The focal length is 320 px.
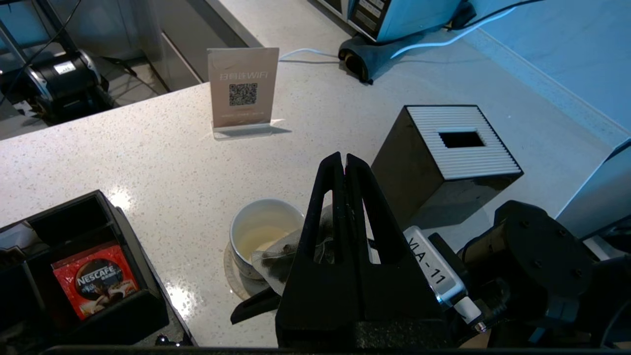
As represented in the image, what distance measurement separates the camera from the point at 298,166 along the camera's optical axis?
1.794 ft

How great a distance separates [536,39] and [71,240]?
3.507ft

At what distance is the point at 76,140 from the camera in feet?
1.563

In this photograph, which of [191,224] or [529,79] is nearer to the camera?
[191,224]

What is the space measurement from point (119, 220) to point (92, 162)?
0.168 metres

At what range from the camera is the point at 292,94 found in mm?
644

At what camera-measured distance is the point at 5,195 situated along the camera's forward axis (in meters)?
0.411

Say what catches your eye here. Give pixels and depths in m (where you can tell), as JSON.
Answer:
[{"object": "black tissue box", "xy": [443, 158], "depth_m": 0.417}, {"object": "red nescafe packet", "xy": [93, 285], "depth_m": 0.333}, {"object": "tea bag", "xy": [281, 256]}, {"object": "wifi sign", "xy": [242, 89], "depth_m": 0.498}, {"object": "cup", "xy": [266, 231], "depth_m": 0.419}]

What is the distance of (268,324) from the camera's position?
39.9 centimetres

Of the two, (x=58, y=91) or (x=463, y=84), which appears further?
(x=58, y=91)

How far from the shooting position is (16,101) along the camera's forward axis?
1.128 metres

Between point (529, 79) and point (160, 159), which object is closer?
point (160, 159)

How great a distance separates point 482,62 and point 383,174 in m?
0.612

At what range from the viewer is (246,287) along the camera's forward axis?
415mm

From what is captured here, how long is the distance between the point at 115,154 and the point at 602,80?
42.02 inches

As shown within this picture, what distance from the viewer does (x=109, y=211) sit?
0.334 m

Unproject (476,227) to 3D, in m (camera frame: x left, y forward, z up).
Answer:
(-0.281, 0.559, -0.077)

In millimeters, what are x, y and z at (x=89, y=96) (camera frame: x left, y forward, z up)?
(795, 1113, 304)
